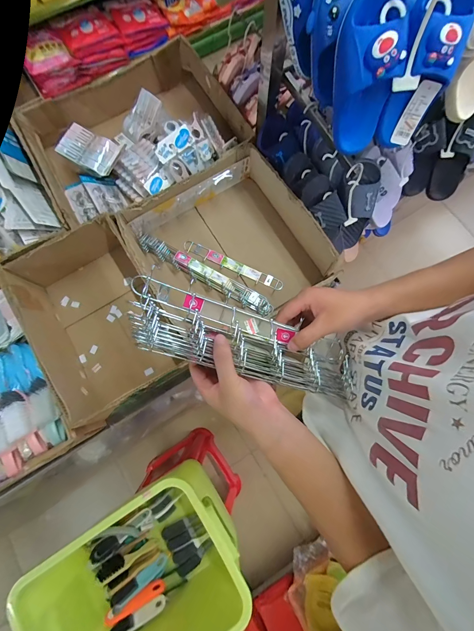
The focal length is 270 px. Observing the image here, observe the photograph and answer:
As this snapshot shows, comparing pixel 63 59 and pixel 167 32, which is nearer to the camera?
pixel 63 59

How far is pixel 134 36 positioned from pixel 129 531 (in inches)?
102.16

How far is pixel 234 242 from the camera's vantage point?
81.2 cm

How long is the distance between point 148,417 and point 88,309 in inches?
26.30

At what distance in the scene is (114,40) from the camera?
1620mm

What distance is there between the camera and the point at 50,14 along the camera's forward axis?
1.452 meters

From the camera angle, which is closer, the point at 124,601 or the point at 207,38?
the point at 124,601

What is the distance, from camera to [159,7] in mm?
1760

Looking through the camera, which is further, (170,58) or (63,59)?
(63,59)

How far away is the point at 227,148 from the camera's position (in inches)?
30.44

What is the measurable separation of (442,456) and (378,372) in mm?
117

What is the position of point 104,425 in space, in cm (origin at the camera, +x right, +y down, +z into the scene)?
(-34.2, 28.4, 69.8)

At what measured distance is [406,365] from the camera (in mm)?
294

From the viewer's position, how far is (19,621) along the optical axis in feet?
2.100

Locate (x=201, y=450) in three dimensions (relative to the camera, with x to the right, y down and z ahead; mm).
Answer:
(-176, 673, 1351)

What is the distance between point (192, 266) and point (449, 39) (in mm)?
635

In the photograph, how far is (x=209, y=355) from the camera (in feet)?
1.145

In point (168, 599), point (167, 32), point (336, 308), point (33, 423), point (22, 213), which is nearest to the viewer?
point (336, 308)

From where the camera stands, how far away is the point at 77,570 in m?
0.814

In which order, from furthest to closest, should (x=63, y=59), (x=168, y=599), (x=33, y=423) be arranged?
(x=63, y=59) > (x=168, y=599) > (x=33, y=423)

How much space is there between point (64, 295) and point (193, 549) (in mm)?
912

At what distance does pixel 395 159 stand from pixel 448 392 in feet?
2.432

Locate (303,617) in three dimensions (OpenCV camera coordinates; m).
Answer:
(0.251, 1.136, 1.026)
